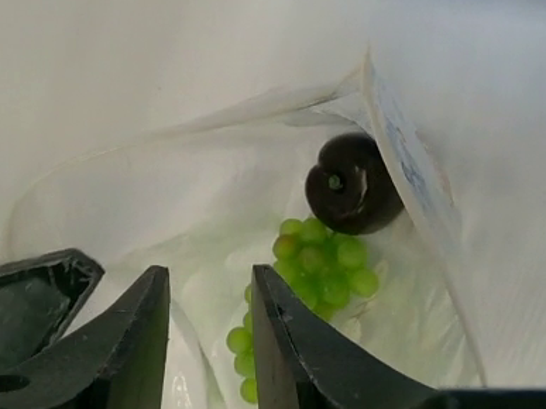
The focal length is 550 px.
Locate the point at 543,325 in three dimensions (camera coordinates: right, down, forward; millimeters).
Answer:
(158, 71, 337)

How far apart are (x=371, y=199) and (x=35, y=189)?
0.335 meters

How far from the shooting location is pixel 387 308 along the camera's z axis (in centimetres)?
37.0

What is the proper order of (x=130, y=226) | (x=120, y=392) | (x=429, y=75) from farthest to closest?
(x=130, y=226), (x=429, y=75), (x=120, y=392)

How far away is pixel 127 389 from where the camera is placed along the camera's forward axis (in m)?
0.078

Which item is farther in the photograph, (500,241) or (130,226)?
(130,226)

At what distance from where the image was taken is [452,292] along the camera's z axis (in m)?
0.357

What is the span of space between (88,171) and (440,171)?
29.9 cm

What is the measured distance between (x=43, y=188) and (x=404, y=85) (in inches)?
13.20

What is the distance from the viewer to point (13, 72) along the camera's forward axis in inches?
21.31

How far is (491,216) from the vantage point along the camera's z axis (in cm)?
35.5

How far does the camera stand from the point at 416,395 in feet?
0.227

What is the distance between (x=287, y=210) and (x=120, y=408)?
33.6 centimetres

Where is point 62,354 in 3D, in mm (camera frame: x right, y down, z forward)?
(-33, 23, 84)

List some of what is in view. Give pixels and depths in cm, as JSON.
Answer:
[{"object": "dark maroon ball", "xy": [354, 186], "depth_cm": 33.0}]

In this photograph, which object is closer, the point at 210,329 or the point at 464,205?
the point at 464,205

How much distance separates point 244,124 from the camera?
42.9 centimetres

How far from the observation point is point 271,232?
0.409 m
